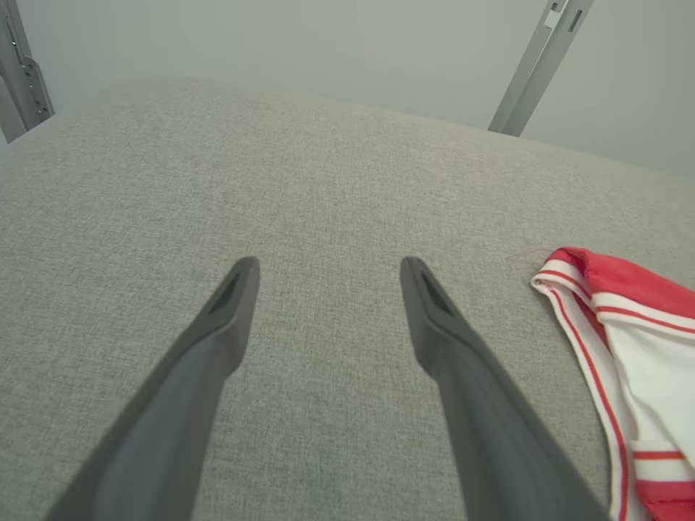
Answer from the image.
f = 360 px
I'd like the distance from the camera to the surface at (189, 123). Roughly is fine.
Maybe 0.31 m.
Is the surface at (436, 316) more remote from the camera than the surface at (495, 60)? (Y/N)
N.
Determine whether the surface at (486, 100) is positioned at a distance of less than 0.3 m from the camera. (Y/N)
N.
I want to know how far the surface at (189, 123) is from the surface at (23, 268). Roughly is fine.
Close to 0.19 m.
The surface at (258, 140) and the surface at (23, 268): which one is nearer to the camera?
It's the surface at (23, 268).
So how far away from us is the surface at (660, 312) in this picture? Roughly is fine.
It's roughly 0.22 m from the lens.
